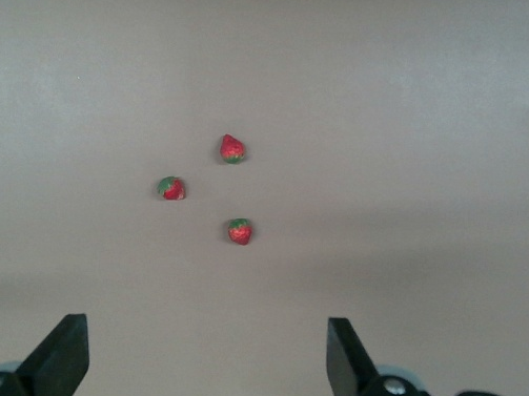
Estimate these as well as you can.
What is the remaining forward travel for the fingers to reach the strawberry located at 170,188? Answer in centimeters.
37.8 centimeters
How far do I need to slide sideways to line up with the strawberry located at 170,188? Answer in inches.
left 2.9 inches
